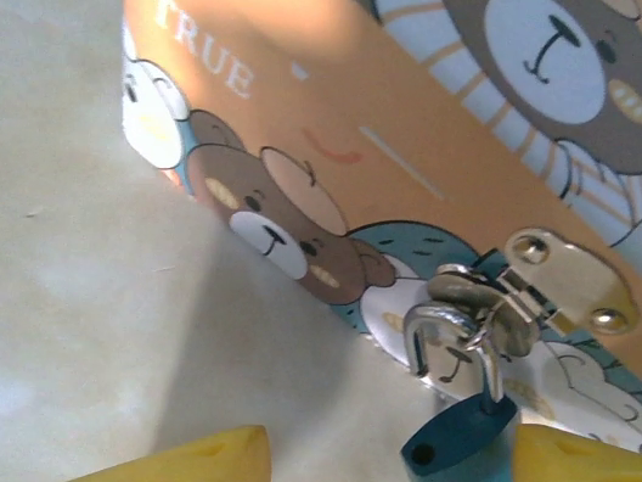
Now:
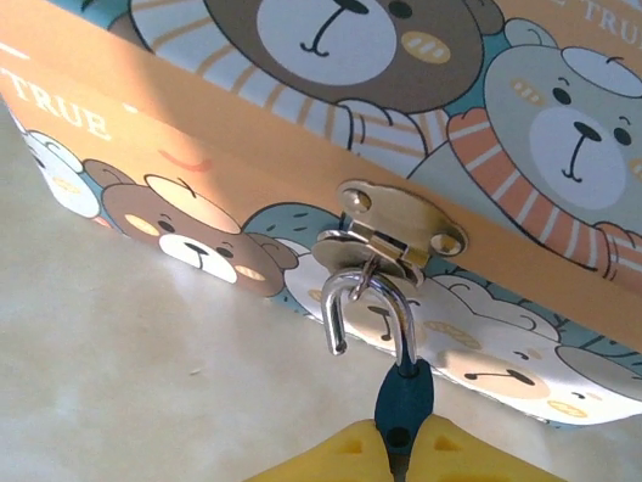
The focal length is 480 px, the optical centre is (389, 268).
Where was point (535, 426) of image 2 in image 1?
hidden
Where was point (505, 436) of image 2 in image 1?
hidden
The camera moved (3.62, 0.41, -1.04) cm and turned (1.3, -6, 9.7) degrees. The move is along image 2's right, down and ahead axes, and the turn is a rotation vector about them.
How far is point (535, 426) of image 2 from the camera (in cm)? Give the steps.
Match in image 1: hidden, so can't triangulate
Estimated depth ≈ 14.1 cm
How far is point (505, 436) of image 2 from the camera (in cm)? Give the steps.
Match in image 1: hidden, so can't triangulate
Estimated depth ≈ 13.6 cm
